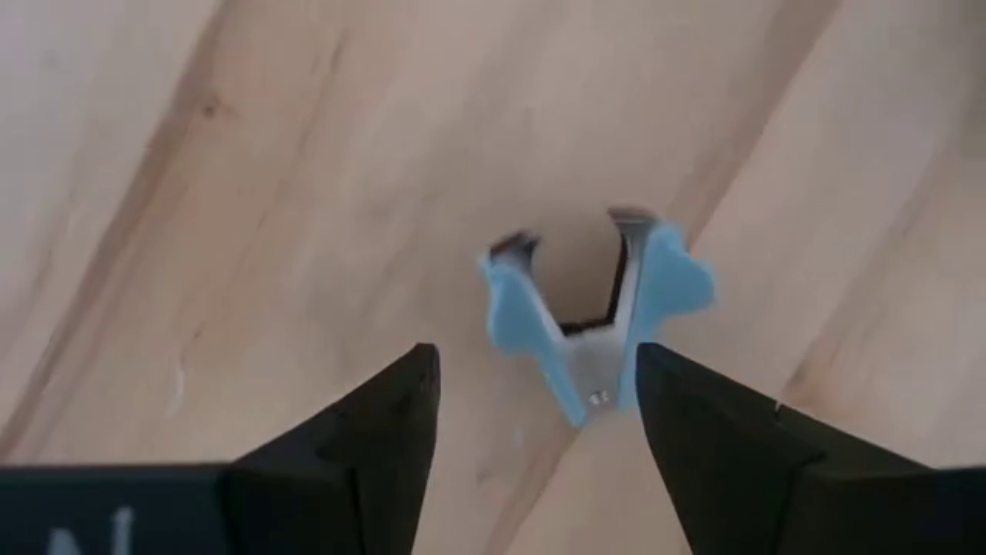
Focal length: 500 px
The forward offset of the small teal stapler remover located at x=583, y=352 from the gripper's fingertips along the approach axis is 0.008m.
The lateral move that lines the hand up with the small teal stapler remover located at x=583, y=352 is 0.010m right.
